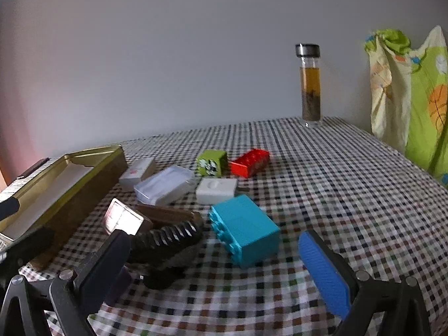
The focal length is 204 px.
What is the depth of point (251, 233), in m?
0.16
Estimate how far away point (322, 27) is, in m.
0.42
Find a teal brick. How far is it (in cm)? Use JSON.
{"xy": [244, 230], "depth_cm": 16.4}
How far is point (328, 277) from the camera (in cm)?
6.9
